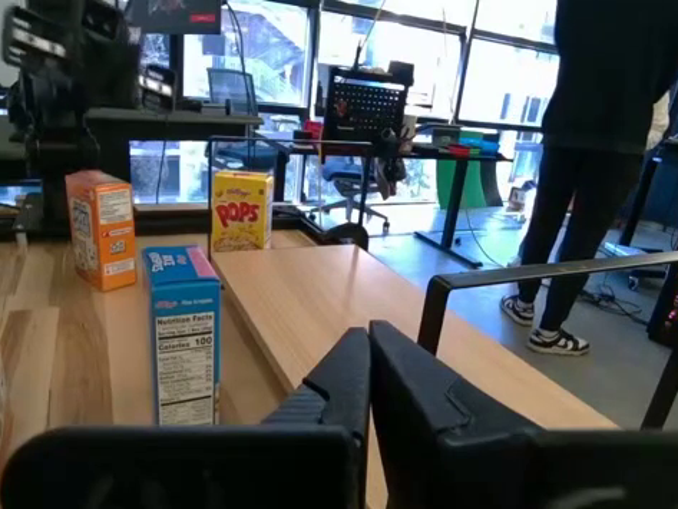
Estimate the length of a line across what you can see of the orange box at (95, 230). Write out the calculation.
Physical size ≈ 7.2 cm
Endpoints: (72, 232), (132, 227)
Size in the image = sqrt((132 - 72)^2 + (232 - 227)^2) = 60 px
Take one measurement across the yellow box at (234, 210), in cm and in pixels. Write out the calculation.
Physical size ≈ 7.2 cm
Endpoints: (213, 210), (272, 212)
Size in the image = sqrt((272 - 213)^2 + (212 - 210)^2) = 59 px
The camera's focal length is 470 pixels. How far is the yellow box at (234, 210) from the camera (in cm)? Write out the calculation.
Depth = focal length * physical size / size in the image = 470 * 7.2 / 59 = 57.4 cm
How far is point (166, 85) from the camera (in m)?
0.59
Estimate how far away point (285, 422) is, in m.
0.06
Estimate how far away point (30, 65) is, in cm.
46.1
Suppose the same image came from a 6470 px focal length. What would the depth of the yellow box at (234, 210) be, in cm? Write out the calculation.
Depth = focal length * physical size / size in the image = 6470 * 7.2 / 59 = 789.6 cm
